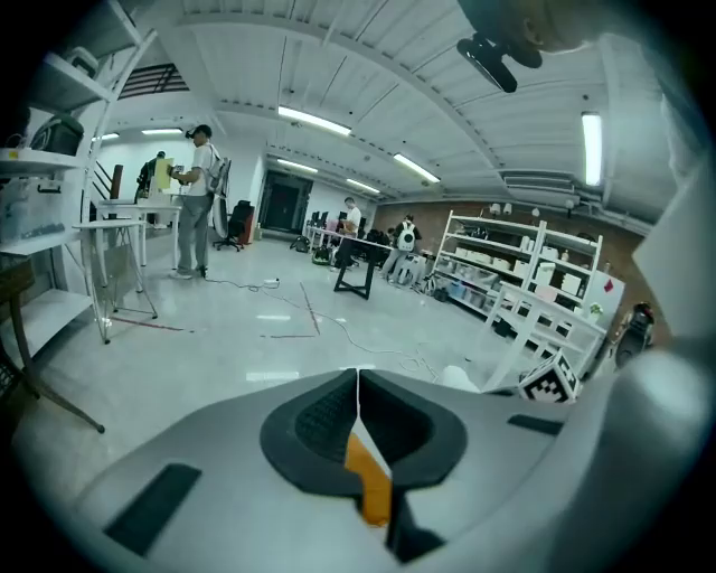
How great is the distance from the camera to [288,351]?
1.00m

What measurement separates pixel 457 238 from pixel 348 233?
288.3cm

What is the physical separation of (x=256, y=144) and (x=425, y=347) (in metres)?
5.41

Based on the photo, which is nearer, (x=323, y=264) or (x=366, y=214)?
(x=323, y=264)

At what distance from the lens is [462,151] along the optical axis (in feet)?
7.60

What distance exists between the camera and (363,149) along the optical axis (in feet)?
10.32

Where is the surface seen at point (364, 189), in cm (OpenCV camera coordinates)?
(24.0, -333.9, 531.7)

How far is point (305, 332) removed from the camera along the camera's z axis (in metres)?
1.24

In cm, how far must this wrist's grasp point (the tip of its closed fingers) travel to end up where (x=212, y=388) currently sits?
93.6

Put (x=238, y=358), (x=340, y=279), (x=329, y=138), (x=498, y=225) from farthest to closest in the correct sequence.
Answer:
(x=329, y=138) → (x=498, y=225) → (x=340, y=279) → (x=238, y=358)

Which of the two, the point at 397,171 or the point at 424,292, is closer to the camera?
the point at 424,292

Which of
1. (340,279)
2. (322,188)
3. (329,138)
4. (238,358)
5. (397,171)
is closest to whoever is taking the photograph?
(238,358)

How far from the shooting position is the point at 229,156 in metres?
2.90

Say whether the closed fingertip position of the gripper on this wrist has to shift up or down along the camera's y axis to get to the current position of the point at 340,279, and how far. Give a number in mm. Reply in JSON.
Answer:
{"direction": "up", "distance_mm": 157}

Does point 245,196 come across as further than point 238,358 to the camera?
Yes

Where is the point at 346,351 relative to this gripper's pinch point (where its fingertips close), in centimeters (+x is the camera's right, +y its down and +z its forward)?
(-8.6, 41.3, 104.8)

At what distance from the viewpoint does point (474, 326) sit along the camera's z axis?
230.5 cm

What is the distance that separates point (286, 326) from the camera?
4.112 ft

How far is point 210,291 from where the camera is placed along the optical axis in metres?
1.36

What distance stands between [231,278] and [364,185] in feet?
16.26

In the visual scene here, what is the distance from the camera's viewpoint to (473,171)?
2.76 metres

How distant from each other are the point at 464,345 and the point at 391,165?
4.40 m

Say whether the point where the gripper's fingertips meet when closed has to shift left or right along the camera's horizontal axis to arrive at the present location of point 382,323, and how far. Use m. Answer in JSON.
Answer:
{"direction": "right", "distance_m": 0.251}

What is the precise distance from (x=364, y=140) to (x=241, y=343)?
13.960ft

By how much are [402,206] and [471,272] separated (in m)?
3.87

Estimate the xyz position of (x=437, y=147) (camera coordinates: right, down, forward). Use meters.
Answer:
(1.554, -2.692, 2.511)

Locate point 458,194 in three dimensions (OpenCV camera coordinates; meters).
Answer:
(2.777, -2.556, 3.899)
